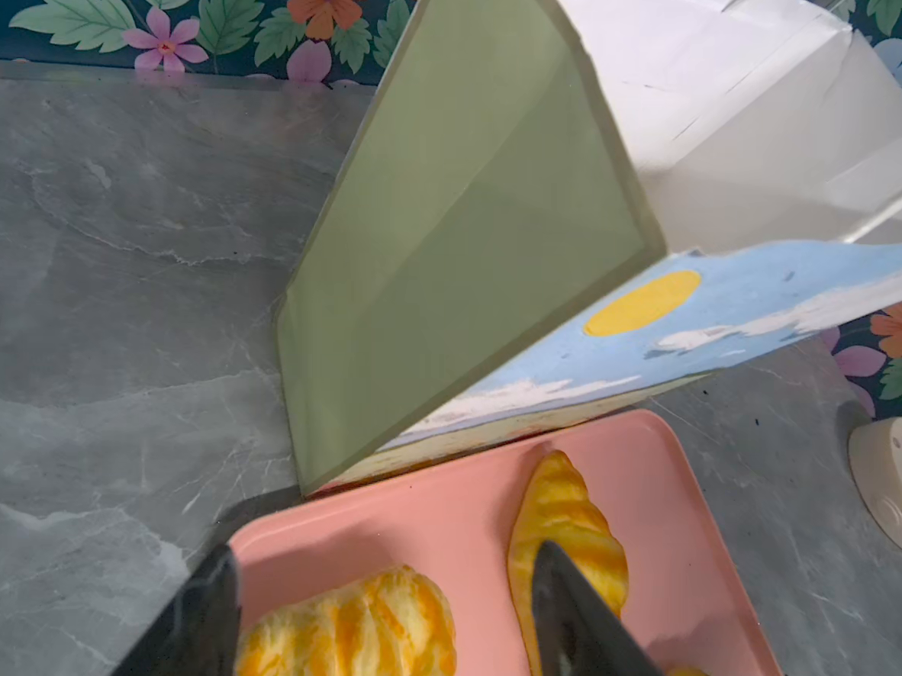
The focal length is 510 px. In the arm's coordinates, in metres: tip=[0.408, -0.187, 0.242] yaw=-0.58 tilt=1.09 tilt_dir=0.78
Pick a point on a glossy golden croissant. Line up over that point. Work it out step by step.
Glossy golden croissant: at (330, 661)
Spot straight below the gripper: (220, 620)
Offset right in the picture ≈ 0.045 m
Offset up in the picture ≈ -0.016 m
Picture right, in the arm's axes = (cos(yaw), sin(yaw)) = (cos(-0.58), sin(-0.58)) = (0.836, -0.548)
Picture up, in the arm's axes = (-sin(yaw), cos(yaw)) = (0.548, 0.836)
Move = offset right * picture right + offset up * picture up = 0.045 * (0.836, -0.548) + (-0.016) * (0.548, 0.836) = (0.029, -0.038) m
Target = tip + move = (0.408, -0.187) + (0.029, -0.038) = (0.437, -0.225) m
Length of the move = sqrt(0.029^2 + (-0.038)^2) = 0.048 m
Already lined up (within 0.02 m)? 0.048 >= 0.02, so no
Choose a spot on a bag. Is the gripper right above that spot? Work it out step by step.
Bag: at (620, 155)
Spot straight below the gripper: (220, 620)
Offset right in the picture ≈ 0.030 m
Offset up in the picture ≈ 0.065 m
Picture right, in the arm's axes = (cos(yaw), sin(yaw)) = (cos(-0.58), sin(-0.58)) = (0.836, -0.548)
Picture up, in the arm's axes = (-sin(yaw), cos(yaw)) = (0.548, 0.836)
Move = offset right * picture right + offset up * picture up = 0.030 * (0.836, -0.548) + 0.065 * (0.548, 0.836) = (0.061, 0.038) m
Target = tip + move = (0.408, -0.187) + (0.061, 0.038) = (0.469, -0.149) m
Length of the move = sqrt(0.061^2 + 0.038^2) = 0.072 m
Lined up (within 0.02 m)? 0.072 >= 0.02, so no
